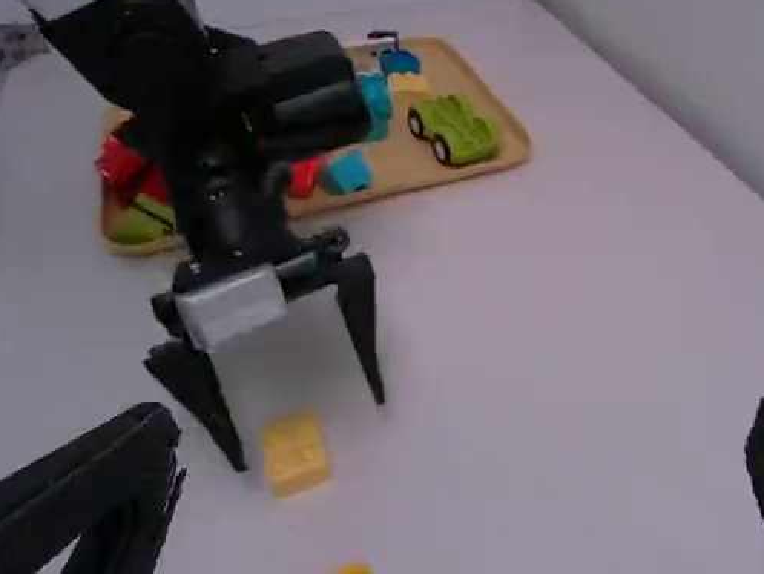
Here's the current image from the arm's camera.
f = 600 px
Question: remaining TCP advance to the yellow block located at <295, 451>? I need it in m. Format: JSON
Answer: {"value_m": 0.173}

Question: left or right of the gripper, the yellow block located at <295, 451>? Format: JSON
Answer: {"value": "left"}

